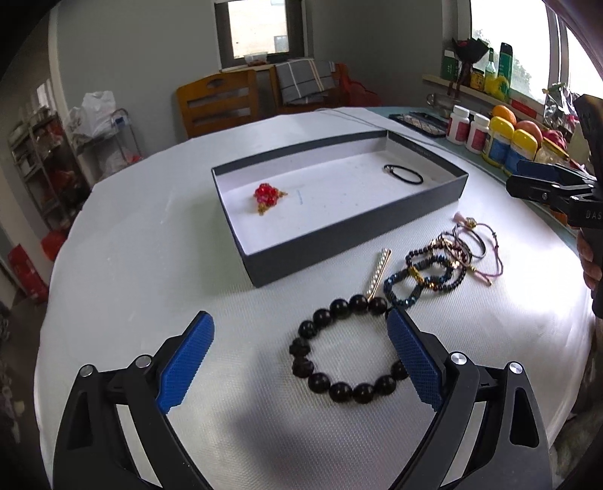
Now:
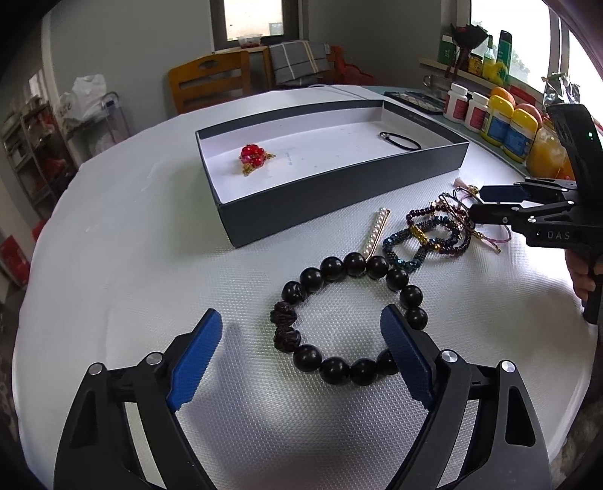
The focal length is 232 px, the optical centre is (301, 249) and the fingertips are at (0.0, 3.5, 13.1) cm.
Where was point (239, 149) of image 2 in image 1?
[253, 186]
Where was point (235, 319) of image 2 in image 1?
[258, 351]
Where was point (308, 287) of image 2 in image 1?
[320, 324]
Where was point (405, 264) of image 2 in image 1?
[402, 302]
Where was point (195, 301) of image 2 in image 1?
[222, 336]
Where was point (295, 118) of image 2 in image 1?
[305, 153]
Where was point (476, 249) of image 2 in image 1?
[468, 284]
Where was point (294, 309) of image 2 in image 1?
[308, 343]
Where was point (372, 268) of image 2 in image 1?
[373, 307]
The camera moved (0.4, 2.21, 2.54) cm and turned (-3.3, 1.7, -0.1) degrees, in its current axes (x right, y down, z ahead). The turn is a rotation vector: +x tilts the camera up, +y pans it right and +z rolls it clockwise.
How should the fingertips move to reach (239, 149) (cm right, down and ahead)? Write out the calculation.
In image 1: (253, 186)
Lens distortion: too large to triangulate
Depth: about 26.4 cm
Right of the camera: about -7.8 cm
Down from the camera: about -12.4 cm
Offset = (right, down, depth) - fingertips = (-7.8, -12.4, 26.4) - (0.0, 3.5, 13.1) = (-7.8, -15.9, 13.3) cm
Would closing now pinch that exact spot? no
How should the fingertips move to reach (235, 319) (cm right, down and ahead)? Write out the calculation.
In image 1: (258, 351)
Lens distortion: small
Corrected for the turn = (258, 351) rotated by (3.3, -1.7, 0.1) degrees = (252, 336)
Parallax in x = 252 - 235 = 17 px
Pixels from centre = 252 - 301 = -49 px
Depth = (focal length * move right - pixels from centre * move ahead) / parallax = (232 * 0.4 - (-49) * 2.54) / 17 = (92.8 - (-124.46)) / 17 = 217.26 / 17 = 12.8 cm
Right of the camera: about -3.9 cm
Down from the camera: about 4.1 cm
Offset = (right, down, depth) - fingertips = (-3.9, 4.1, 12.8) - (0.0, 3.5, 13.1) = (-3.9, 0.6, -0.3) cm
Would closing now pinch that exact spot? maybe
